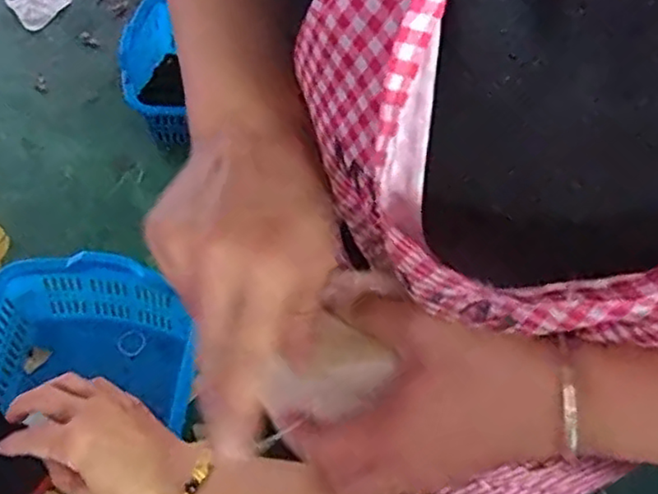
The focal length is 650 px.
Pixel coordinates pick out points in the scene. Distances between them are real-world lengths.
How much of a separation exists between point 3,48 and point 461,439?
5.882ft

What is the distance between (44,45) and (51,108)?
240mm

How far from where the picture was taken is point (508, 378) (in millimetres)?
289

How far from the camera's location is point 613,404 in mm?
278

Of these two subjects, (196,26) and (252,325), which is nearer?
(252,325)

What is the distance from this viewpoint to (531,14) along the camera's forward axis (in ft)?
0.624

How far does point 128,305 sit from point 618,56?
1.209 meters

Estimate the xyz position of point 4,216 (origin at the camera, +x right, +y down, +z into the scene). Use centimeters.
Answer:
(-70.5, -6.4, 134.9)

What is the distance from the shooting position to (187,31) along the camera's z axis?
32.5cm

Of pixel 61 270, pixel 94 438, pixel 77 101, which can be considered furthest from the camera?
pixel 77 101

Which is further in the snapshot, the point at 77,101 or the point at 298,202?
the point at 77,101

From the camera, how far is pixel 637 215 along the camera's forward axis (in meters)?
0.208

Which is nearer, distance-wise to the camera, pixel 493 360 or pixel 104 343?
pixel 493 360

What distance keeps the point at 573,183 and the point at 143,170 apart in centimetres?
141.2

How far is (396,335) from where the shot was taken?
0.314 metres

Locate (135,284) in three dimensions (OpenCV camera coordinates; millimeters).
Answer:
(-368, 71, 1212)

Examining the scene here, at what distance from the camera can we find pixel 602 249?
0.217m

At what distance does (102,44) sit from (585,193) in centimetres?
175.1

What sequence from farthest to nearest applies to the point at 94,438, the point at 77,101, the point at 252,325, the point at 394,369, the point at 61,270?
the point at 77,101 → the point at 61,270 → the point at 94,438 → the point at 394,369 → the point at 252,325

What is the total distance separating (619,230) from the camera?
0.213 m

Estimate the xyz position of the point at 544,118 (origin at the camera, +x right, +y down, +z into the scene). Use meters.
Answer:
(0.064, -0.039, 0.204)

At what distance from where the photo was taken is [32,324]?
1.281 m

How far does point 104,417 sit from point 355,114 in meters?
0.313
